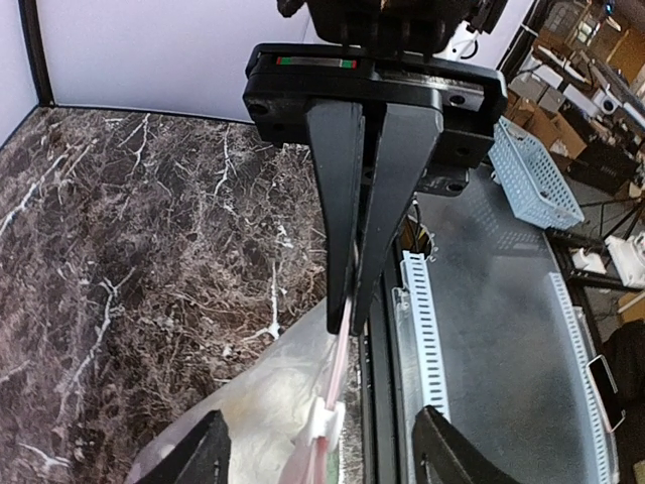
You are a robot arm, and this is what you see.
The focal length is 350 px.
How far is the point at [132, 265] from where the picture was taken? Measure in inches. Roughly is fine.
17 inches
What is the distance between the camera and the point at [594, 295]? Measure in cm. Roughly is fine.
62 centimetres
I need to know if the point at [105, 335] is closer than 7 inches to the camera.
nope
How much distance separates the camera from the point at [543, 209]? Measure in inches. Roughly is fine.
25 inches
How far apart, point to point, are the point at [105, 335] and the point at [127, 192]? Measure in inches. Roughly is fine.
9 inches
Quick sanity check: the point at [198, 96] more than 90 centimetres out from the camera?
nope
